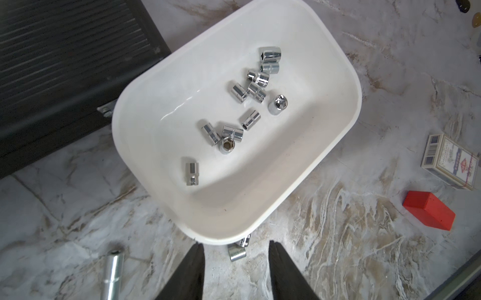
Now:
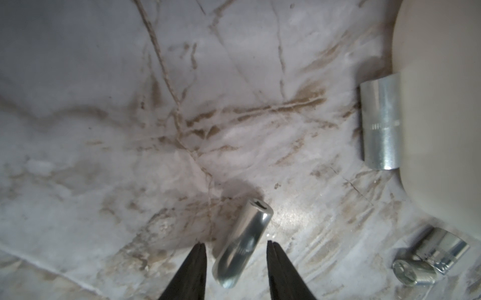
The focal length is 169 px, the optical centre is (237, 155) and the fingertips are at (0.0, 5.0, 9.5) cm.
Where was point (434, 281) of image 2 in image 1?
[245, 252]
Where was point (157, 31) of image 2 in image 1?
[42, 196]
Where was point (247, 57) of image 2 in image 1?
[88, 187]
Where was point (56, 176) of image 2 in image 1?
out of view
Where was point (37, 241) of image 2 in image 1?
out of view
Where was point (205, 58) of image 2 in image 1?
[68, 196]
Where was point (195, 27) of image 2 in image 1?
[59, 187]
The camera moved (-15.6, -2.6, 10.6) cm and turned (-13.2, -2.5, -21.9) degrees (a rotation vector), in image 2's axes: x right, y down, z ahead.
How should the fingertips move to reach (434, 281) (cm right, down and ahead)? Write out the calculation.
Same point in image 1: (245, 252)
Lens distortion: small
Corrected for the turn = (245, 252) rotated by (13.2, 2.5, 21.9) degrees = (225, 204)
Disparity in x = 225 - 434 = -209 px
Pixels from centre = 225 - 237 = -12 px
Depth = (focal length · move right - pixels from centre · move ahead) / disparity = (169 · (-15.6) - (-12) · 10.6) / (-209) = (-2636.4 - (-127.2)) / (-209) = -2509.2 / (-209) = 12.0 cm
Right of the camera ≈ 14.1 cm
Down from the camera ≈ 8.4 cm
Offset = (right, down, depth) - fingertips = (14.1, 8.4, 12.0) - (0.0, 5.0, 9.5) = (14.1, 3.4, 2.5) cm
Between the fingers? no
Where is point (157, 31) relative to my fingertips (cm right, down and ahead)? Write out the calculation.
Same point in image 1: (42, 196)
Lens distortion: small
Corrected for the turn = (42, 196) rotated by (13.2, 2.5, 21.9) degrees = (61, 85)
Disparity in x = 61 - 157 = -96 px
Pixels from centre = 61 - 237 = -176 px
Depth = (focal length · move right - pixels from centre · move ahead) / disparity = (169 · (-15.6) - (-176) · 10.6) / (-96) = (-2636.4 - (-1865.6)) / (-96) = -770.8 / (-96) = 8.0 cm
Right of the camera ≈ -3.8 cm
Down from the camera ≈ -5.6 cm
Offset = (right, down, depth) - fingertips = (-3.8, -5.6, 8.0) - (0.0, 5.0, 9.5) = (-3.8, -10.6, -1.5) cm
Between the fingers? no
